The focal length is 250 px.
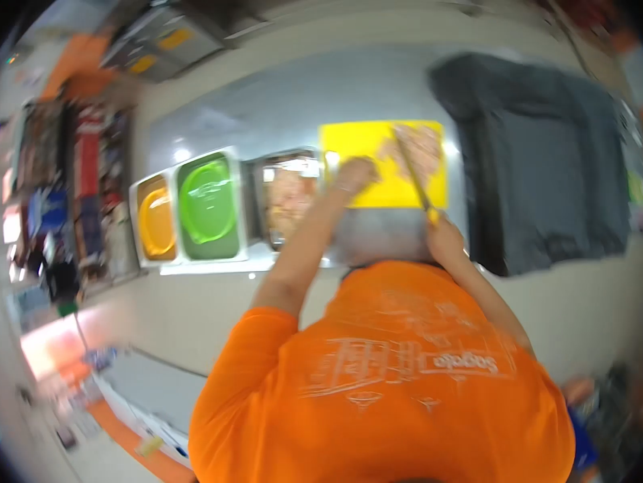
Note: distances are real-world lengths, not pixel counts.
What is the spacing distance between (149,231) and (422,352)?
3.043ft

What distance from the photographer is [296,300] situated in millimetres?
451

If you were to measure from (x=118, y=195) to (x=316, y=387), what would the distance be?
265.4 cm

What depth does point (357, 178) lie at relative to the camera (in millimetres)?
572

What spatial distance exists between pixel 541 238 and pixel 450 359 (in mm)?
473

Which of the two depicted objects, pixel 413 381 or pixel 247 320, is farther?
pixel 247 320

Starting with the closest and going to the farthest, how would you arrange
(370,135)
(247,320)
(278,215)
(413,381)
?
(413,381) → (247,320) → (370,135) → (278,215)

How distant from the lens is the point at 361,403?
0.628 ft

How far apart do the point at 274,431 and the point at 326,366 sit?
0.292 ft

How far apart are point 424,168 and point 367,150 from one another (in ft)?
0.535

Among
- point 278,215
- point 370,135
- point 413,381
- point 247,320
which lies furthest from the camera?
point 278,215

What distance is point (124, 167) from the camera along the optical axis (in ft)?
5.711

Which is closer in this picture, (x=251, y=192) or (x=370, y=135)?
(x=370, y=135)

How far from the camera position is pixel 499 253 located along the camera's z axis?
0.487m

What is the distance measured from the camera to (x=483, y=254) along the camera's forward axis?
55.8 cm

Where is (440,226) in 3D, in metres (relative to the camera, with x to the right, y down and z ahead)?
(0.272, -0.036, 0.515)

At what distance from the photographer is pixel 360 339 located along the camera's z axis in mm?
266

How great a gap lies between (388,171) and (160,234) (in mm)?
775

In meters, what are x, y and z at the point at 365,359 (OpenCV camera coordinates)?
(0.046, 0.125, 0.237)

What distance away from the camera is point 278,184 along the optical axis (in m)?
0.717

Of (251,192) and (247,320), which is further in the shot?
(251,192)

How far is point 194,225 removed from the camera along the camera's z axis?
697 millimetres

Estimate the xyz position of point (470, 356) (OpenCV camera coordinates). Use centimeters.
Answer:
(16.1, 12.4, 20.9)
